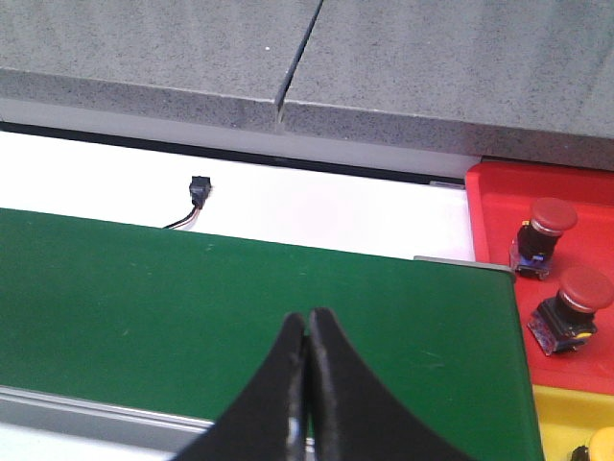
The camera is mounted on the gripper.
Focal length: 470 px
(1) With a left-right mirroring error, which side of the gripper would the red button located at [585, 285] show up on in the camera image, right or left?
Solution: left
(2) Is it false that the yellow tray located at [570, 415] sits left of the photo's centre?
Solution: yes
